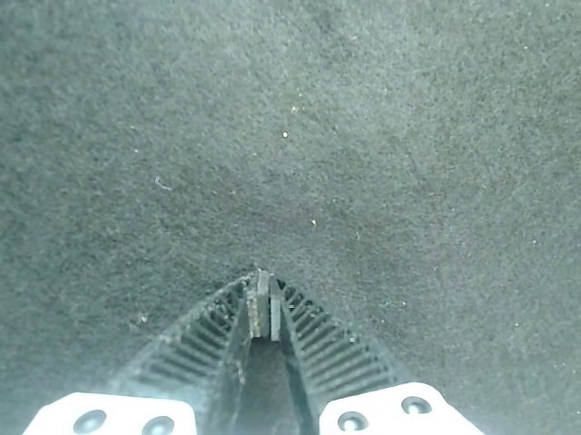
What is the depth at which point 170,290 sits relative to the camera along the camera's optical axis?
0.136 m

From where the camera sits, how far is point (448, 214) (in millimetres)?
158

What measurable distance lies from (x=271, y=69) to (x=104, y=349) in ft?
0.353

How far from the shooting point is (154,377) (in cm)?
8.9

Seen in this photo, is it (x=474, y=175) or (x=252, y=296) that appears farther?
(x=474, y=175)

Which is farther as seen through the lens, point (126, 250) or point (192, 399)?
point (126, 250)

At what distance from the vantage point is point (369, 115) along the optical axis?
0.150 meters

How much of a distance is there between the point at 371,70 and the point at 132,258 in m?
0.107

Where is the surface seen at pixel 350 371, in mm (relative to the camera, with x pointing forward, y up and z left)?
(92, -35, -12)

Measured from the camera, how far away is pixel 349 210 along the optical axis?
149 mm

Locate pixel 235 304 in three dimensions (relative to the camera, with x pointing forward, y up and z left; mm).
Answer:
(116, -24, 18)

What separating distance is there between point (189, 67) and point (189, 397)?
0.102 meters

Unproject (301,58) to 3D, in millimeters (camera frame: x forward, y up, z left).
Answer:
(143, 56, -1)

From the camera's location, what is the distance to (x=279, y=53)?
0.141 m

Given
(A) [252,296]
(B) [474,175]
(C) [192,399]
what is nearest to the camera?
(C) [192,399]

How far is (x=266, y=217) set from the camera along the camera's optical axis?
143mm

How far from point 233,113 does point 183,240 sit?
4.7 cm

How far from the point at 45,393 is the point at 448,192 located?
153 mm

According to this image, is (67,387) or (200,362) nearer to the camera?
(200,362)

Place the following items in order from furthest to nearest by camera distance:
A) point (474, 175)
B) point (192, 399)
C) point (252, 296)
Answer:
1. point (474, 175)
2. point (252, 296)
3. point (192, 399)

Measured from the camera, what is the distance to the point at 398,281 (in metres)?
0.154

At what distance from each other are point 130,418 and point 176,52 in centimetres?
11.0

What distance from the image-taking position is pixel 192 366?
0.303ft
